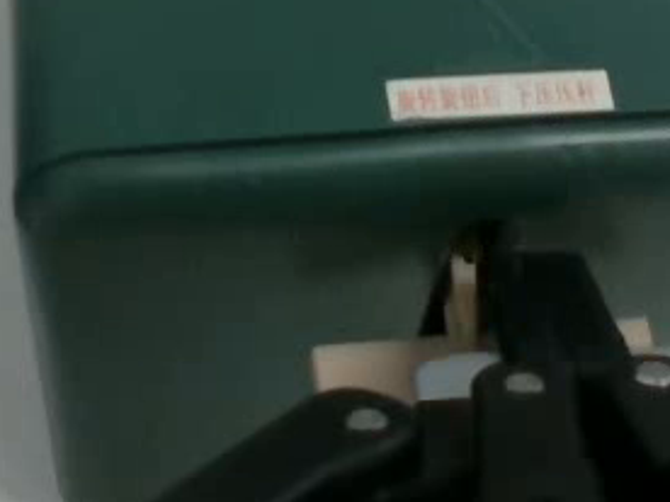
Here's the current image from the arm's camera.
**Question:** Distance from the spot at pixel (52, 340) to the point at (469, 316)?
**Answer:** Approx. 65 mm

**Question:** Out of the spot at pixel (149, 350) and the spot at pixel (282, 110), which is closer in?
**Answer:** The spot at pixel (282, 110)

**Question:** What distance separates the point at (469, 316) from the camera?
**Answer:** Approx. 202 mm

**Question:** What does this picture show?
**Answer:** A dark green casing with a printed label near its edge is seen up close, with black gripper parts and some beige pieces in front of it.

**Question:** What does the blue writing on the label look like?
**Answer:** The writing is red, in Chinese characters

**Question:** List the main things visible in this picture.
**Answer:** Green casing, printed label, black gripper parts, beige pieces

